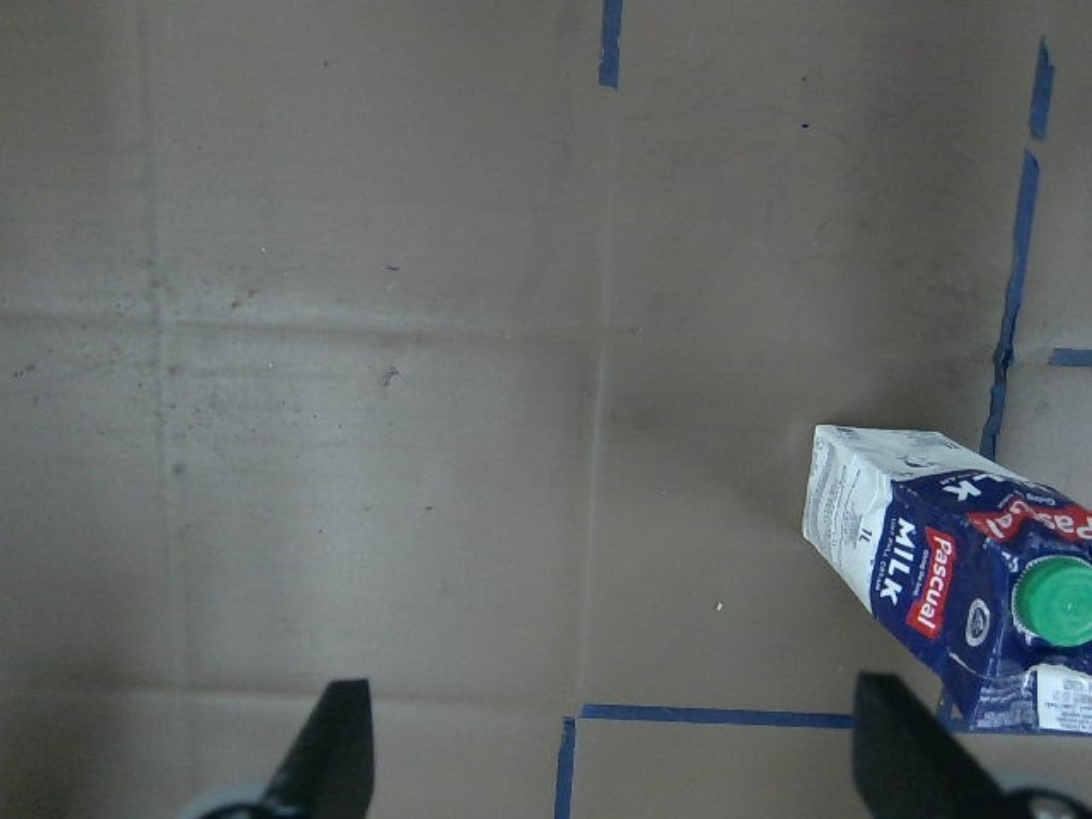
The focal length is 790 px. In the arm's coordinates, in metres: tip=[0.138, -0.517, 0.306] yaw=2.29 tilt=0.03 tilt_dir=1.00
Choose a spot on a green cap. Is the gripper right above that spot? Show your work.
Green cap: pixel (1051, 596)
Where the gripper would land: (570, 443)
Error right in the picture ≈ 0.165 m
Error up in the picture ≈ -0.027 m
Picture right, in the arm's axes = (cos(yaw), sin(yaw)) = (cos(2.29), sin(2.29)) = (-0.659, 0.752)
Picture up, in the arm's axes = (-sin(yaw), cos(yaw)) = (-0.752, -0.659)
Move = error right × picture right + error up × picture up = 0.165 × (-0.659, 0.752) + (-0.027) × (-0.752, -0.659) = (-0.088, 0.142) m
Goal = tip + move = (0.138, -0.517) + (-0.088, 0.142) = (0.050, -0.375) m
Distance to move = √((-0.088)² + 0.142²) = 0.167 m
Lined up (within 0.02 m)? 0.167 ≥ 0.02, so no
